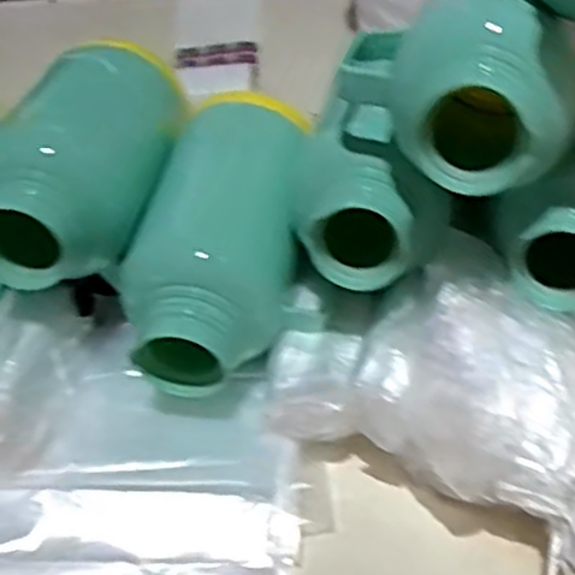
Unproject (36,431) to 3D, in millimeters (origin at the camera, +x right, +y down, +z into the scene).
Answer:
(-172, 102, 610)

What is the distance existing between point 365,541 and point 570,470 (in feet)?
0.507

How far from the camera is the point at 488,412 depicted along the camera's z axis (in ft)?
1.696

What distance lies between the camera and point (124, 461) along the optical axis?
63.2 cm

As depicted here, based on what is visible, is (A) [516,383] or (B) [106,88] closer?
(A) [516,383]

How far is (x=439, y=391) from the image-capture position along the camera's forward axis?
524mm

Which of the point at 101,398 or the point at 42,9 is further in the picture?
the point at 42,9

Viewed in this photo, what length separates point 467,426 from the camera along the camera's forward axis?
51.8 cm

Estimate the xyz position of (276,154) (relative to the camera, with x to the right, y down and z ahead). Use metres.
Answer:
(-0.006, -0.096, 0.633)

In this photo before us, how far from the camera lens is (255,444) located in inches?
24.63

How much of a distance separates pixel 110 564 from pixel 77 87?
353mm

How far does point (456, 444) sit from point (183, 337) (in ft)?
0.663

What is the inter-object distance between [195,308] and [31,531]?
0.188 m

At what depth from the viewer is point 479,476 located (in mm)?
527

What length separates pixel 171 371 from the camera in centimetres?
60.9

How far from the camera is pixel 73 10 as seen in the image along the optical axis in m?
1.001

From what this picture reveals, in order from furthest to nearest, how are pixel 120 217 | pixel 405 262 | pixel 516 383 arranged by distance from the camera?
1. pixel 120 217
2. pixel 405 262
3. pixel 516 383

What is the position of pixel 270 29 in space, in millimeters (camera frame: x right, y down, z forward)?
(-16, -330, 1129)

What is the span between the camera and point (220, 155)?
641 mm

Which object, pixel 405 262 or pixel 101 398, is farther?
pixel 101 398

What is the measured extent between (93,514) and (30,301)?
16.5cm

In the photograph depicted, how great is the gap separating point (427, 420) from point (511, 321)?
0.089m

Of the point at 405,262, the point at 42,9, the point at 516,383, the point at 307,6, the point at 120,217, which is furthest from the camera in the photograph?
the point at 307,6
